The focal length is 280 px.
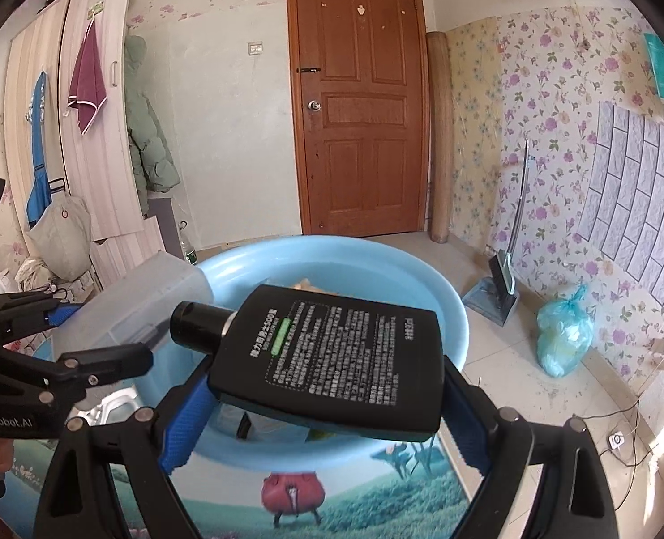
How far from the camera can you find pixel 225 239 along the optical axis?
1648 millimetres

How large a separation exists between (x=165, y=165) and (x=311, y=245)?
1.17m

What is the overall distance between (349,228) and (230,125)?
1.00 meters

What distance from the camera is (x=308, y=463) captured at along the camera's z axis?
0.09m

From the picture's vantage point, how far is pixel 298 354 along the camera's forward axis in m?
0.10

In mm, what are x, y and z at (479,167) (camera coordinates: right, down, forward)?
(849, -590, 1343)

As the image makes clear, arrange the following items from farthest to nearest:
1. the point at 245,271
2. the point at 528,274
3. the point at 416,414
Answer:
the point at 528,274 → the point at 245,271 → the point at 416,414

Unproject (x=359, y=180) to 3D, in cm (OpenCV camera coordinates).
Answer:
(17.3, -56.3, 167.1)

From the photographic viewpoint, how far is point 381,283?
269mm

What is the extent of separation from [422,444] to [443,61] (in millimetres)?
1908

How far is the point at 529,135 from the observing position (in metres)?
0.93

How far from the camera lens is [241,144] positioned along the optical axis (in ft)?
4.57

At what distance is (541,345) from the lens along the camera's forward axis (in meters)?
0.83

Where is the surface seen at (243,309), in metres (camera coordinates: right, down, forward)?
(-0.037, 0.017, 0.111)

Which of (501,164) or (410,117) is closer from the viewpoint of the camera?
(501,164)

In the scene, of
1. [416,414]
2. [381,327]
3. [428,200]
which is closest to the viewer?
[416,414]

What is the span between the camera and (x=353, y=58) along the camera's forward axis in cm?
127.5

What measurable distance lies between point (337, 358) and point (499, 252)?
135.6 cm

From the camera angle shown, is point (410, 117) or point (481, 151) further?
point (410, 117)

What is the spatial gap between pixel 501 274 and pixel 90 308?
4.449ft

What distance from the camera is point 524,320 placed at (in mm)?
1062

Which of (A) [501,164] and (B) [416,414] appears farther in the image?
(A) [501,164]

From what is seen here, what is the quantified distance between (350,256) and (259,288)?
0.18m
